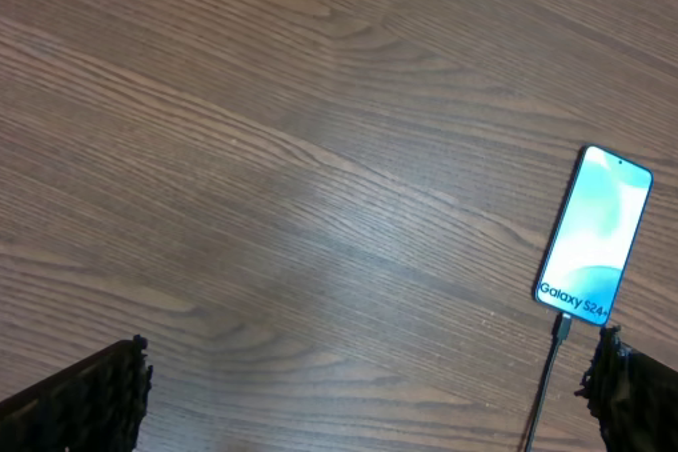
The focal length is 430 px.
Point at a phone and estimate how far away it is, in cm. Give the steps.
Position in the image: (578, 280)
Edge pixels: (568, 312), (621, 157)
Apparent span = √((621 - 568)² + (312 - 157)²) = 164 px
Real span ≈ 15.5 cm
Depth = focal length · real span / apparent span = 430 · 15.5 / 164 = 40.6 cm
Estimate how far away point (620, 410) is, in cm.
8.4
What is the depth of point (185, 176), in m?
0.36
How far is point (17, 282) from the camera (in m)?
0.34
